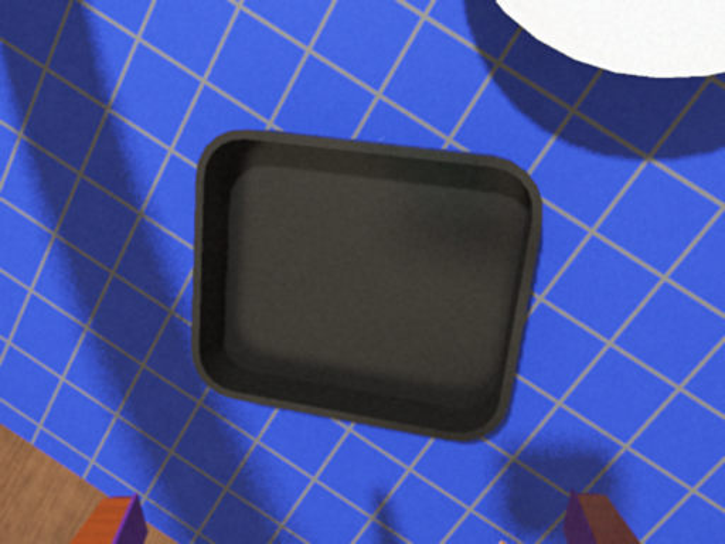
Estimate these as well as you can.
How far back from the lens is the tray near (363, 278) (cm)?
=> 29.8 cm
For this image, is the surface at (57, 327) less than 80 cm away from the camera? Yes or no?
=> yes
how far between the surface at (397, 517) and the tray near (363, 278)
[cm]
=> 14.5 cm
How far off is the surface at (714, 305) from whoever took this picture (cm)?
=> 27.1 cm
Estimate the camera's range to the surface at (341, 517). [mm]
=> 339 mm
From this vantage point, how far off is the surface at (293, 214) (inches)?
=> 11.7 in
